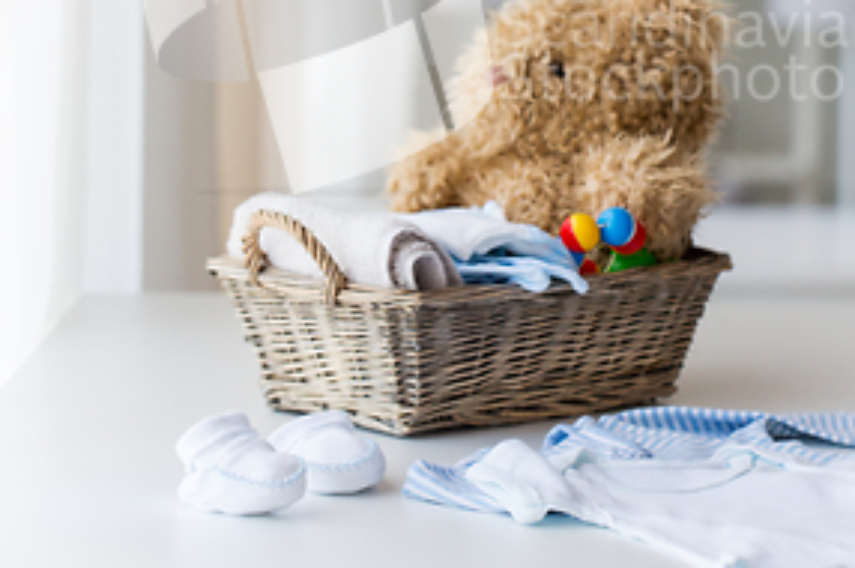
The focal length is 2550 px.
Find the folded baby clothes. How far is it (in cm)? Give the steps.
Location: (411, 246)
Edges: (231, 228), (575, 261)
Size in pixels = sqrt((575 - 231)^2 + (261 - 228)^2) = 346 px
True size: about 23.5 cm
Distance from the camera = focal length * true size / size in pixels = 2550 * 23.5 / 346 = 173.2 cm
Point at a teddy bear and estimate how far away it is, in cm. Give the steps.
Location: (581, 109)
Edges: (393, 192), (727, 37)
Size in pixels = sqrt((727 - 393)^2 + (192 - 37)^2) = 368 px
True size: about 27.7 cm
Distance from the camera = focal length * true size / size in pixels = 2550 * 27.7 / 368 = 191.9 cm
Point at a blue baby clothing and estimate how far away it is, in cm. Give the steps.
Location: (500, 249)
Edges: (414, 216), (587, 285)
Size in pixels = sqrt((587 - 414)^2 + (285 - 216)^2) = 186 px
True size: about 12.9 cm
Distance from the camera = focal length * true size / size in pixels = 2550 * 12.9 / 186 = 176.9 cm
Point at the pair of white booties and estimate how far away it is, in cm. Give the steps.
Location: (273, 461)
Edges: (186, 470), (381, 455)
Size in pixels = sqrt((381 - 186)^2 + (470 - 455)^2) = 196 px
True size: about 12.3 cm
Distance from the camera = focal length * true size / size in pixels = 2550 * 12.3 / 196 = 160.0 cm
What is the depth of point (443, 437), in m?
1.739
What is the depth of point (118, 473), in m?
1.682
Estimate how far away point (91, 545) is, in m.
1.554
